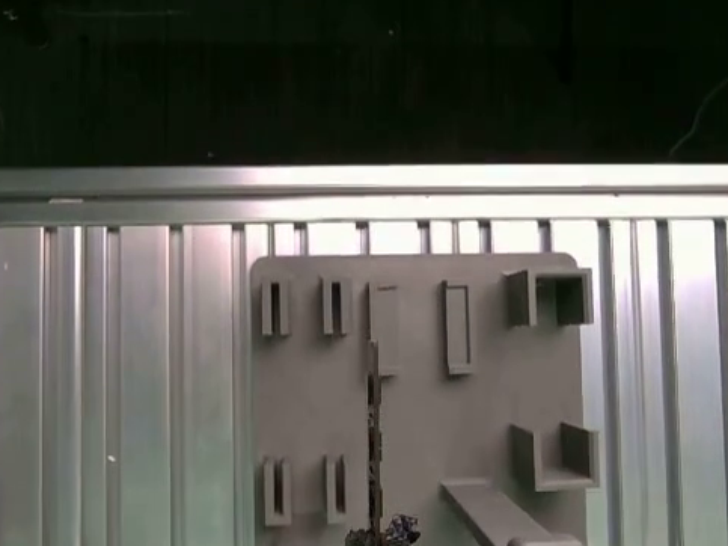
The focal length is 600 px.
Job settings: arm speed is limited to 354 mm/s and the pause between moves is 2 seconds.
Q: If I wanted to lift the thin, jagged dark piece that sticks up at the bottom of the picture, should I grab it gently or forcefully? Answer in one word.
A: Gently
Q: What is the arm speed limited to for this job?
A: The arm speed is limited to 354 mm/s.
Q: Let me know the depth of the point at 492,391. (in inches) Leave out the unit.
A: 14.7
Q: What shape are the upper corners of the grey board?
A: Rounded
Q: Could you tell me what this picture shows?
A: A flat grey board with slotted holders and brackets sits on a ribbed silvery metal surface, with a dark area above it.
